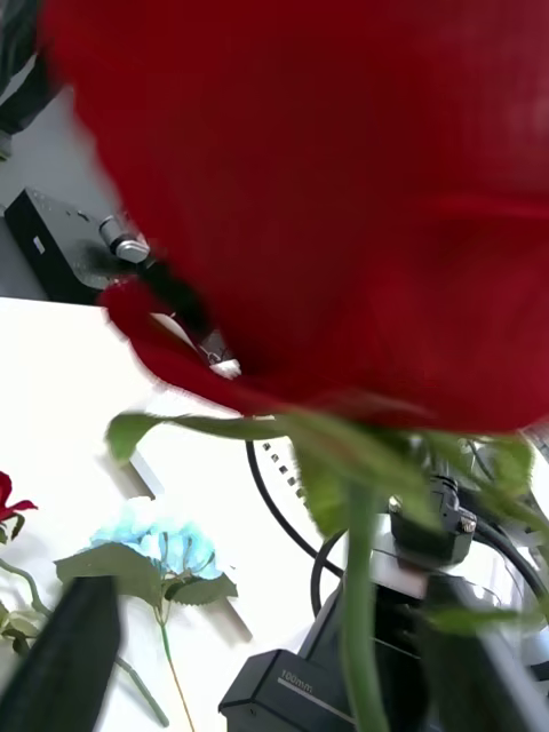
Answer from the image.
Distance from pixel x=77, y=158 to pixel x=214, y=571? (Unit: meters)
Looks like 3.710 m.

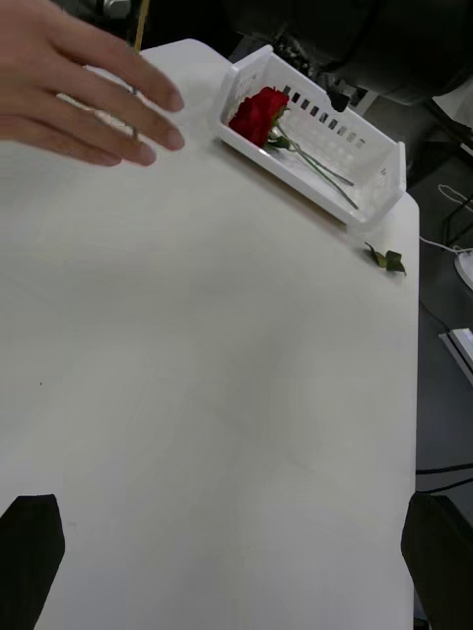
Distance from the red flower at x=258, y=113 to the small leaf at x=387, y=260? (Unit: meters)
Looks like 0.358 m.

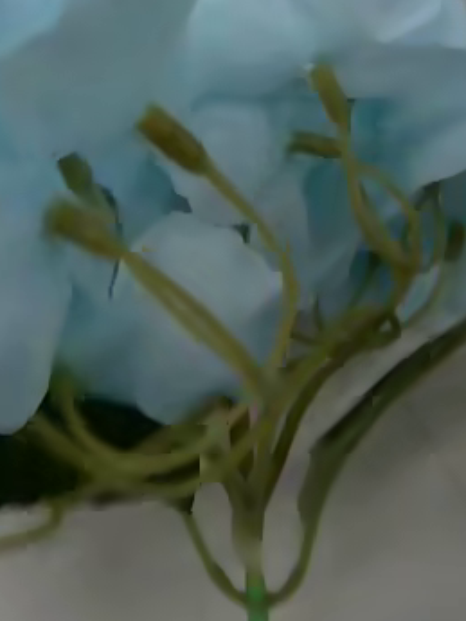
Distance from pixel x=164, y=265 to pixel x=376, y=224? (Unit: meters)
Looks like 0.036 m.

